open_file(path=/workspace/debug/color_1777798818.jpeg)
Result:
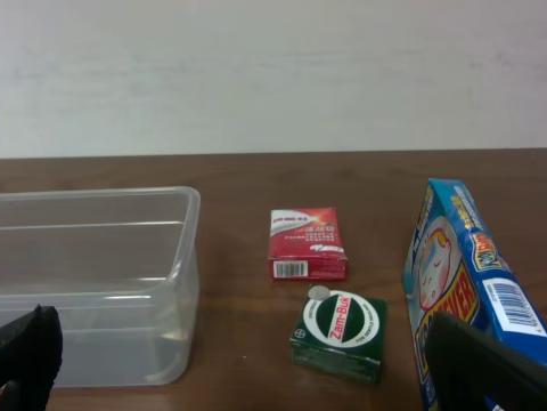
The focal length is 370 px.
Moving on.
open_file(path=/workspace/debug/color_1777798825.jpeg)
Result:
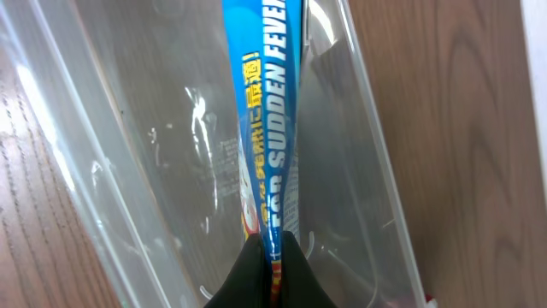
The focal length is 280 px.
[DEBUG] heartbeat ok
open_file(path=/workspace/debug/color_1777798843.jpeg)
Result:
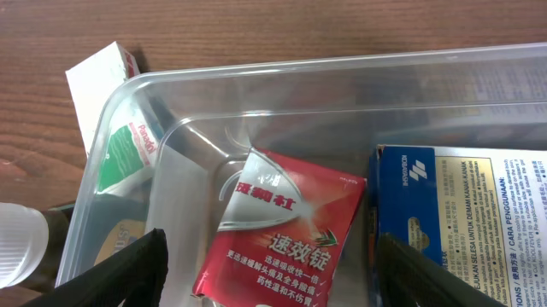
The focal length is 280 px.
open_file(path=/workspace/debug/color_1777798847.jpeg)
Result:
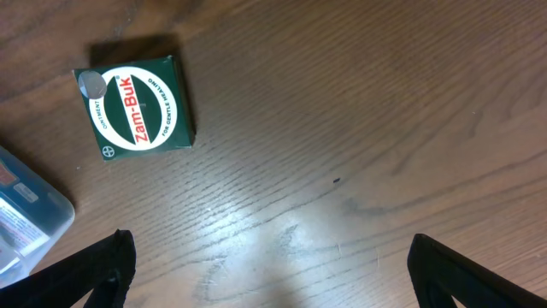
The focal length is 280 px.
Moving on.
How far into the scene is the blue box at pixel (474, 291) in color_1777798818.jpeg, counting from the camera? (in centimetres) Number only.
20.9
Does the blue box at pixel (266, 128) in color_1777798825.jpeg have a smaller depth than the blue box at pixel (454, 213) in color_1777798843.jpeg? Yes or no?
yes
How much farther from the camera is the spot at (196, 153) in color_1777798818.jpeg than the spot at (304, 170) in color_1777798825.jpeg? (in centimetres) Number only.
37.9
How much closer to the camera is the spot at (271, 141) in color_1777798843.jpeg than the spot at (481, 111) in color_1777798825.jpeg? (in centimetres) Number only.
13.3
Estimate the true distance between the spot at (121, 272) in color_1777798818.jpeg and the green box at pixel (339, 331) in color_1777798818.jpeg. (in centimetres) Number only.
21.4
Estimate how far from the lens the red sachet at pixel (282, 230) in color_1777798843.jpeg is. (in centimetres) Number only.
13.9
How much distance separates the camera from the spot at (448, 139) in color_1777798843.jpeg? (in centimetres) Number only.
15.9
